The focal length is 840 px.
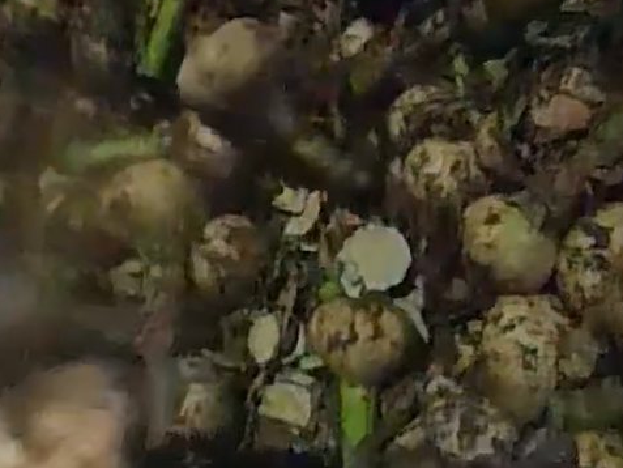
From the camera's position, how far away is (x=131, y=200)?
464 millimetres

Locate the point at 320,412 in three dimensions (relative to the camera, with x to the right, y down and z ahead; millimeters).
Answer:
(5, 101, 473)

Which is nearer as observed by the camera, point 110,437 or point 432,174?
point 110,437

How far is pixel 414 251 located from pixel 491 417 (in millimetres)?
102

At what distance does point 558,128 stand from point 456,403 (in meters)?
0.168

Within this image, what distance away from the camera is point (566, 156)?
0.365 metres

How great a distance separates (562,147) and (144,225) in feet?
0.750

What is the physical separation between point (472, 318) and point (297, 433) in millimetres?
118

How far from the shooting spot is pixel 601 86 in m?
0.356

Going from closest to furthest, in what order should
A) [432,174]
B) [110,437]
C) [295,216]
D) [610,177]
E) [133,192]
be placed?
[110,437]
[610,177]
[432,174]
[133,192]
[295,216]

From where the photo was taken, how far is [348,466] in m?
0.460

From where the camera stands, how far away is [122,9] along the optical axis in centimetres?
53.7

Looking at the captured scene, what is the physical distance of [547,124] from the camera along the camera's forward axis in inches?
14.63

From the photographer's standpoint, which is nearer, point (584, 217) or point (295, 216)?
point (584, 217)

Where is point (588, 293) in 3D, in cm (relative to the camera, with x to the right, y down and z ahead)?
(12.1, 2.6, 35.8)

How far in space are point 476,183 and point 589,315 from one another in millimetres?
82

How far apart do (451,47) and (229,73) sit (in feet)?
0.393

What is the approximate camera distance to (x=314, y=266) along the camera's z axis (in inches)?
20.16

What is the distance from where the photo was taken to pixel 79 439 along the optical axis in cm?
23.0

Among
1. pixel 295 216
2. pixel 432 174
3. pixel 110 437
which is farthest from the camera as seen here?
pixel 295 216

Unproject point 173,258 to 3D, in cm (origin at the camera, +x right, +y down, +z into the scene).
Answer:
(-7.7, 1.4, 47.7)

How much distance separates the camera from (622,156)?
1.150ft

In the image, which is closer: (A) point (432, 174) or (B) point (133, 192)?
(A) point (432, 174)
